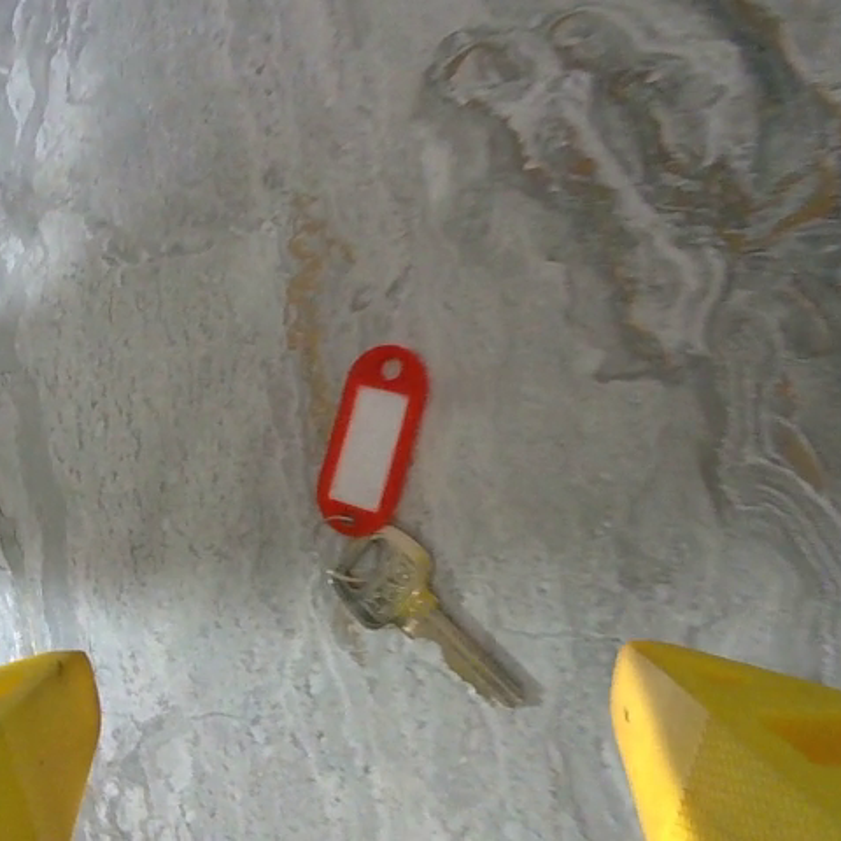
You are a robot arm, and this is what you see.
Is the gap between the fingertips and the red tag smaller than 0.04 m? No.
